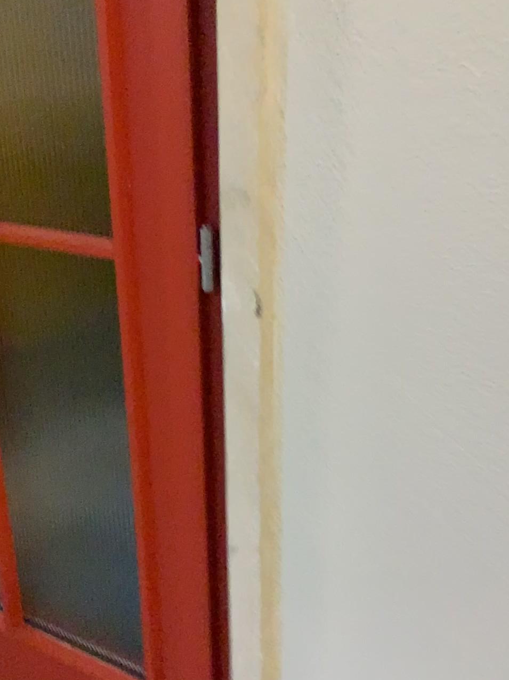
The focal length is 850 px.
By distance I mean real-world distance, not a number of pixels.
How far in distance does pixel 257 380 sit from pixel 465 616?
409 mm

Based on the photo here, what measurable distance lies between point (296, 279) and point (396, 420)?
22 centimetres

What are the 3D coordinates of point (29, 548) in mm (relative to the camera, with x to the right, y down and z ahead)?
(-636, 587, 2336)

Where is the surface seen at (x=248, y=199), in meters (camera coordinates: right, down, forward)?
(-0.01, -0.17, 1.06)

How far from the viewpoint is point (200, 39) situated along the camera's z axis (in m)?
1.15

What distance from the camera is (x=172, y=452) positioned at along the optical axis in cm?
139

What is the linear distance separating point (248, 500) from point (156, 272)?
1.21ft

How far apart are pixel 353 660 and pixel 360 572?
0.16 metres

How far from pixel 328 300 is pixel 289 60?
0.94 feet

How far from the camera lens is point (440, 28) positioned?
909 mm

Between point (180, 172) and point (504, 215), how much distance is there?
0.47 m

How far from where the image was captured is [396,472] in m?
1.10

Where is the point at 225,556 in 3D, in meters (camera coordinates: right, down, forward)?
(-0.05, 0.36, 1.38)

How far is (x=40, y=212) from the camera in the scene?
3088 millimetres

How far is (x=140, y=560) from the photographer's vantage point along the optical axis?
1.49m

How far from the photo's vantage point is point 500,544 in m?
1.05

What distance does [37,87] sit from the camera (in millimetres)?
3030

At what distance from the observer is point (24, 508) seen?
94.8 inches
